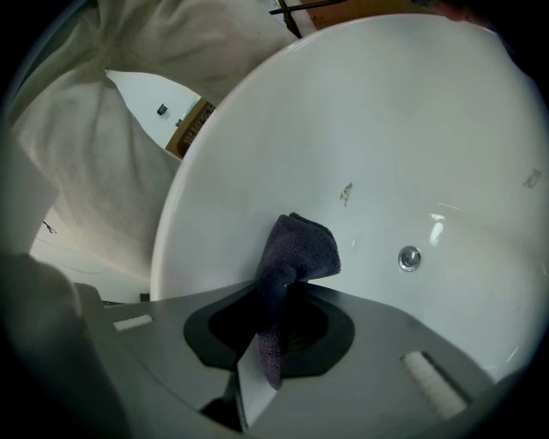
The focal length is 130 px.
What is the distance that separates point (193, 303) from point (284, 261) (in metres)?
0.063

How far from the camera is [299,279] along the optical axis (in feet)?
0.312

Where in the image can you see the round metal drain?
(409, 258)

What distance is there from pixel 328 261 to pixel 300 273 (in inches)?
0.96

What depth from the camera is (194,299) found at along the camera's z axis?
2.46 inches

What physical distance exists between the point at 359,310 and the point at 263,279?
0.064m

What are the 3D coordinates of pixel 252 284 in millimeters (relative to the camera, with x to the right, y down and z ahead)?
(-18, 53, 95)

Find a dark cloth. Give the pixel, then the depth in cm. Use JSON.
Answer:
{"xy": [296, 253], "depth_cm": 9.1}

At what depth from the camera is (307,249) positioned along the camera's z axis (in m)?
0.093

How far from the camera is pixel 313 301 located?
68 millimetres

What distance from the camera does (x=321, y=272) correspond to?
0.096 meters

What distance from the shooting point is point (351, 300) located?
0.061 metres

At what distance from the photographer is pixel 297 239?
0.312 feet

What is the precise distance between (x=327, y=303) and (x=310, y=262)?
0.034 meters

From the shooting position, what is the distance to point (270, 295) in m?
0.085

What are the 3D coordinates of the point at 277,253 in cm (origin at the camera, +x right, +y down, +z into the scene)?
(0.1, 2.7, 9.1)
